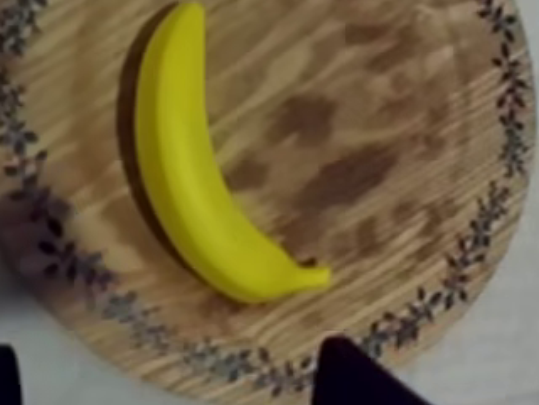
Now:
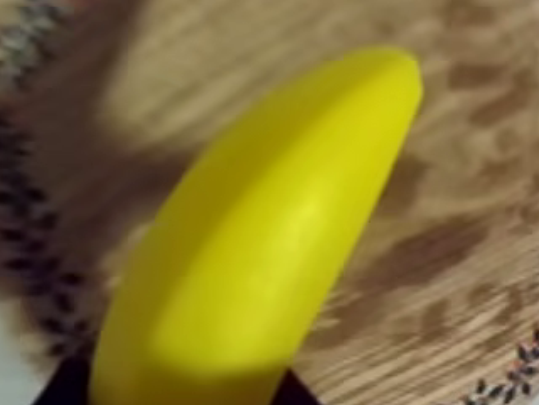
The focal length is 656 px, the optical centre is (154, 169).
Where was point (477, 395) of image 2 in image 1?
[419, 302]
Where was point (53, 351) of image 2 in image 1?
[48, 271]
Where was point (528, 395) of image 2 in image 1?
[465, 301]
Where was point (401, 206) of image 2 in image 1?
[320, 138]
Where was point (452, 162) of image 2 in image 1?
[356, 101]
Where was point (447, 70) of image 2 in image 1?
[342, 30]
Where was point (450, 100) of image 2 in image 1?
[347, 53]
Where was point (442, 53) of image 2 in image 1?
[335, 18]
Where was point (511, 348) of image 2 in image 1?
[440, 256]
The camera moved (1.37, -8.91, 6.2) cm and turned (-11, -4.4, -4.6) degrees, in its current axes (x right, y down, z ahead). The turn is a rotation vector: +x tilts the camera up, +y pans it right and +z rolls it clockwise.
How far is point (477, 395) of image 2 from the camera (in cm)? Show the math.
In image 1: (419, 302)
Lens distortion: too large to triangulate
Estimated depth ~ 28.2 cm
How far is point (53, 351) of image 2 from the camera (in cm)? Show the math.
In image 1: (48, 271)
Lens distortion: too large to triangulate
Estimated depth ~ 25.8 cm
